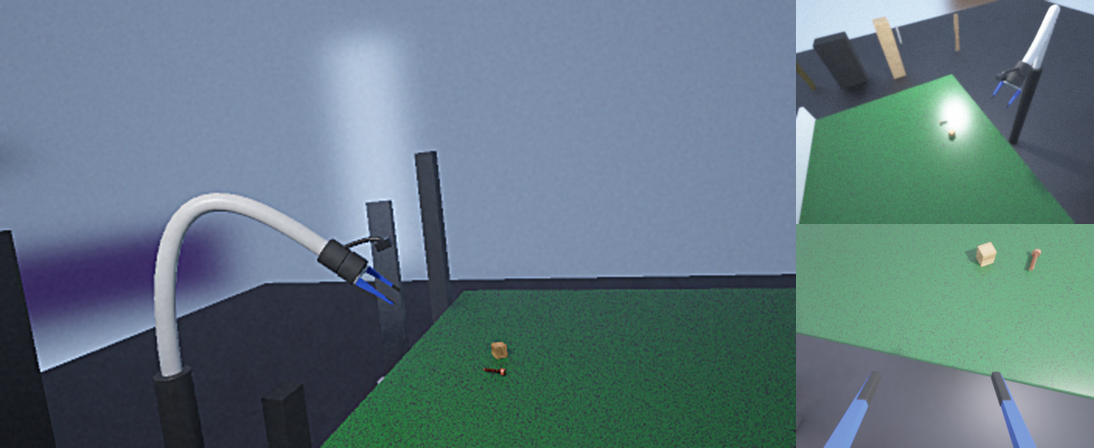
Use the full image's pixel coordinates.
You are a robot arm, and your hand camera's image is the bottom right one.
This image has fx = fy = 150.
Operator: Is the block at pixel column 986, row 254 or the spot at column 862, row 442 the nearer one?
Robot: The block at pixel column 986, row 254
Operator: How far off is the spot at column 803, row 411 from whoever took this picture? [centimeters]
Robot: Approx. 115.5 centimeters
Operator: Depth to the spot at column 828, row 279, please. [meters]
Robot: Approx. 0.339 meters
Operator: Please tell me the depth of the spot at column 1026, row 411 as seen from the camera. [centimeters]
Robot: Approx. 105.8 centimeters
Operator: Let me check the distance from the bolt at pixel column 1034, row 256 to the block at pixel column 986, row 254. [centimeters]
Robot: Approx. 10.2 centimeters
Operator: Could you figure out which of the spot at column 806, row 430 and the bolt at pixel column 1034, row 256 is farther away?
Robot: The spot at column 806, row 430
